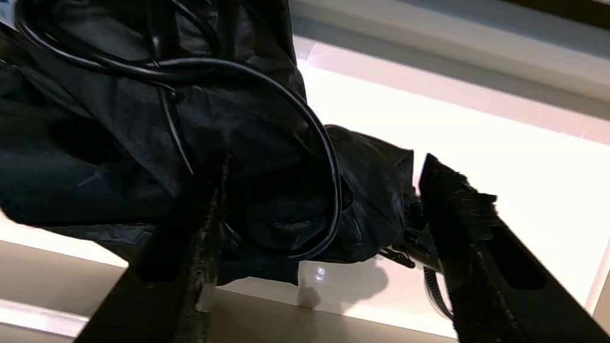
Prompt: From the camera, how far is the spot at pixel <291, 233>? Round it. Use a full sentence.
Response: Looking through the camera, the spot at pixel <291, 233> is about 16 centimetres away.

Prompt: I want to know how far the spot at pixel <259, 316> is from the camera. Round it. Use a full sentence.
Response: Along the camera's viewing axis, the spot at pixel <259, 316> is 23 centimetres out.

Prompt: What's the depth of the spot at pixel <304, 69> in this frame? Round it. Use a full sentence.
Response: Relative to the camera, the spot at pixel <304, 69> sits at a depth of 23 centimetres.

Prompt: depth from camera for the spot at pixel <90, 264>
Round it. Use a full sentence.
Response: The z-distance from the camera to the spot at pixel <90, 264> is 23 centimetres.

